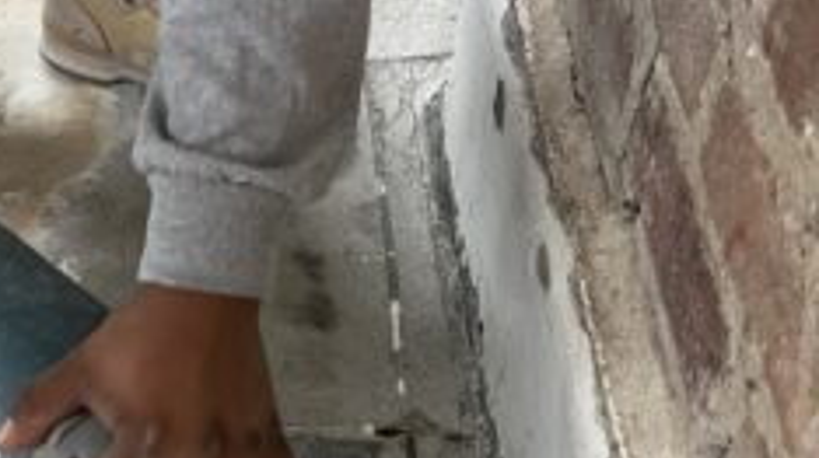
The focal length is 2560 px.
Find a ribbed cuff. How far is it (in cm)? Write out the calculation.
Position in the image: (211, 235)
Endpoints: (148, 225), (278, 246)
Size in pixels = √((278 - 148)² + (246 - 225)²) = 132 px
Physical size ≈ 6.7 cm
Distance = focal length × physical size / size in pixels = 2560 × 6.7 / 132 = 129.9 cm
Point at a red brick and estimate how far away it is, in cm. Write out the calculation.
Position in the image: (677, 249)
Endpoints: (649, 99), (701, 393)
Size in pixels = √((701 - 649)² + (393 - 99)²) = 299 px
Physical size ≈ 16.4 cm
Distance = focal length × physical size / size in pixels = 2560 × 16.4 / 299 = 140.4 cm
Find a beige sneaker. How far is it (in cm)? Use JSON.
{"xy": [96, 8], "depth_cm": 194.8}
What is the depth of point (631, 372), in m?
1.437
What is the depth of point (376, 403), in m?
1.757
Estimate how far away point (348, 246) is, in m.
1.849
